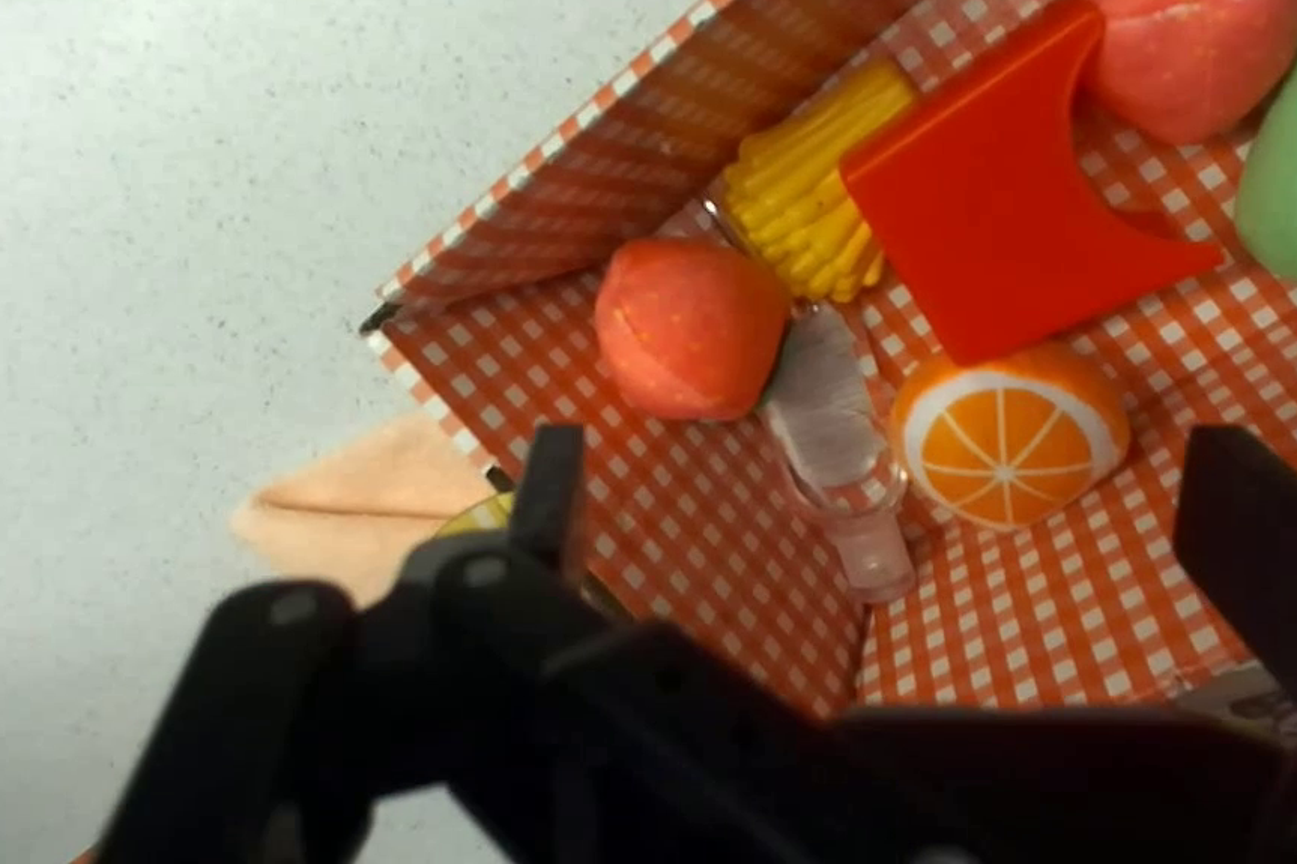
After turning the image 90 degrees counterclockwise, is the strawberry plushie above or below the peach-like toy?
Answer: Below.
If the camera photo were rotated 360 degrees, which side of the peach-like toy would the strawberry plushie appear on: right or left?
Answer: Left.
